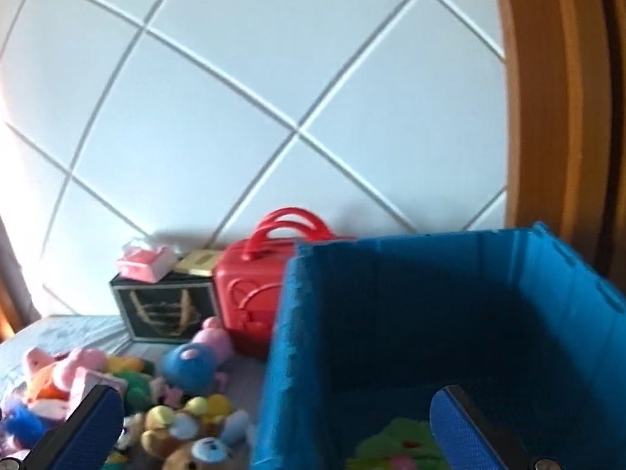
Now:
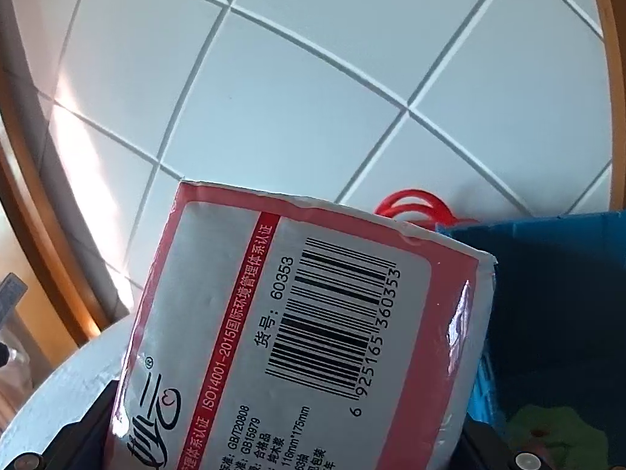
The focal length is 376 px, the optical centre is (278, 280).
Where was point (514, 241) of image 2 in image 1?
[377, 256]
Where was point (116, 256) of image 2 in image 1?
[30, 261]
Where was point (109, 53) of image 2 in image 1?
[37, 65]
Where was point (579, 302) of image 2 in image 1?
[455, 318]
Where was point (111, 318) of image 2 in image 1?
[24, 321]
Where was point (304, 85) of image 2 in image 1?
[203, 107]
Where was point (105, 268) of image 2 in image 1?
[21, 273]
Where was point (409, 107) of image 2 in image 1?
[300, 130]
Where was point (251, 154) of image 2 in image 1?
[151, 169]
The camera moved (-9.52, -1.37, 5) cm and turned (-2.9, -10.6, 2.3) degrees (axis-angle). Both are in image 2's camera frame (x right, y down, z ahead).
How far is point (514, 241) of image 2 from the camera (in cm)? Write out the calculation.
In image 1: (377, 256)
Lens distortion: too large to triangulate
Depth ≈ 47.0 cm
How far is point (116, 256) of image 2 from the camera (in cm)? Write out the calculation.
In image 1: (30, 261)
Lens distortion: too large to triangulate
Depth ≈ 110.8 cm
